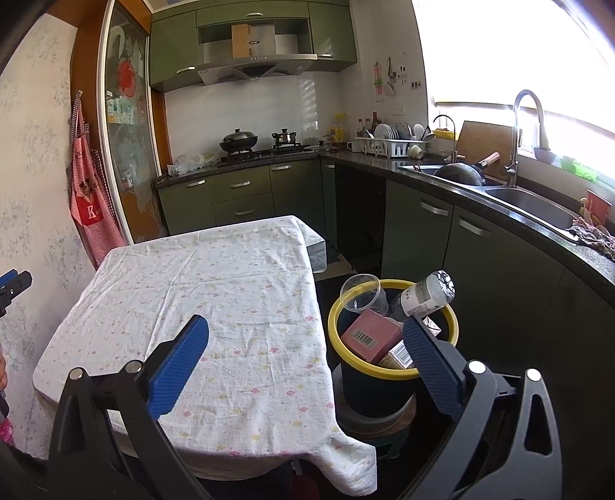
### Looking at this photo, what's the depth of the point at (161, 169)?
63.4 in.

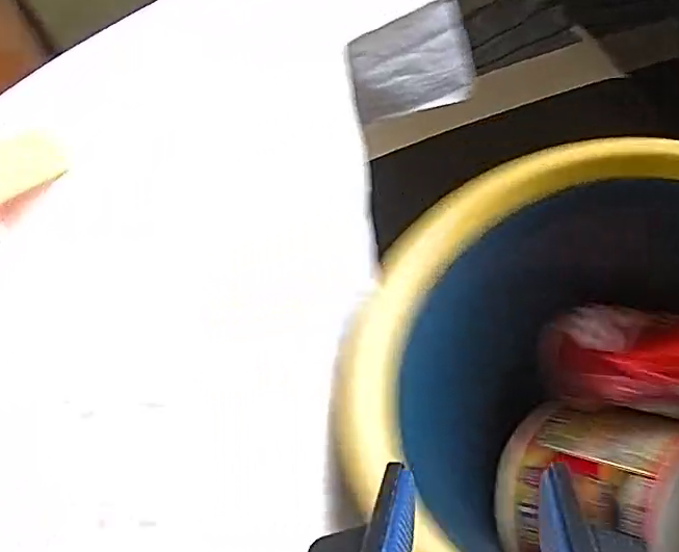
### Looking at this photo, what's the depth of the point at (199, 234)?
11.6 in.

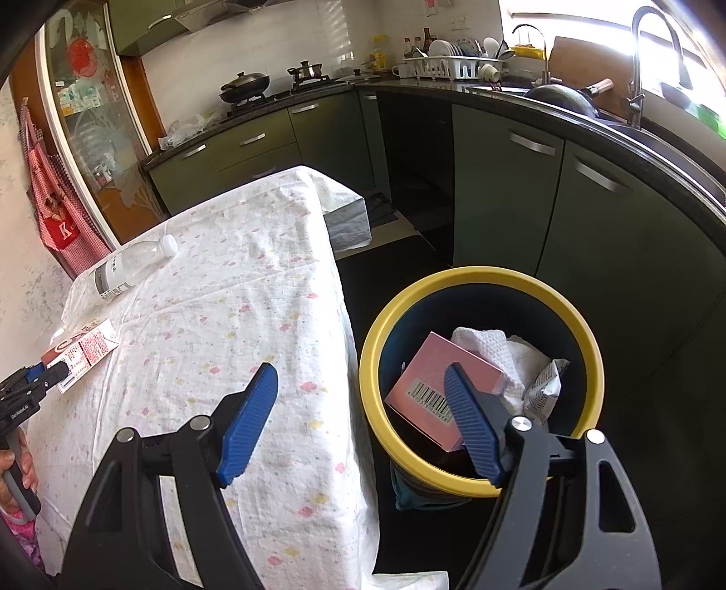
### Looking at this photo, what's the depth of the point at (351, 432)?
7.0 in.

